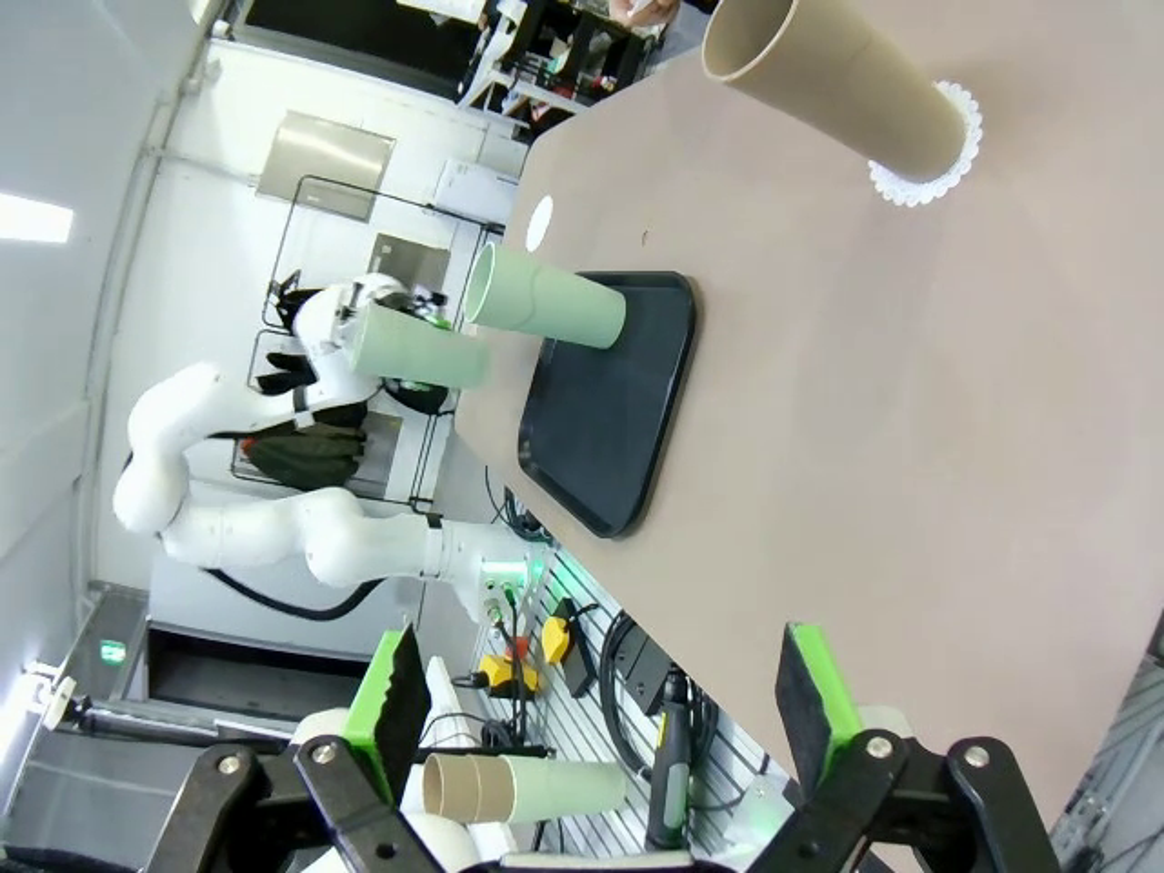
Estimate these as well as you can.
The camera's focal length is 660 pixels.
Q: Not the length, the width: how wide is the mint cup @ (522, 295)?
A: 2.8 in
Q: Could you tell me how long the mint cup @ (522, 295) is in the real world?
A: 6.7 in
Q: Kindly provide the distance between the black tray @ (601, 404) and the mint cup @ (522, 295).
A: 5.9 in
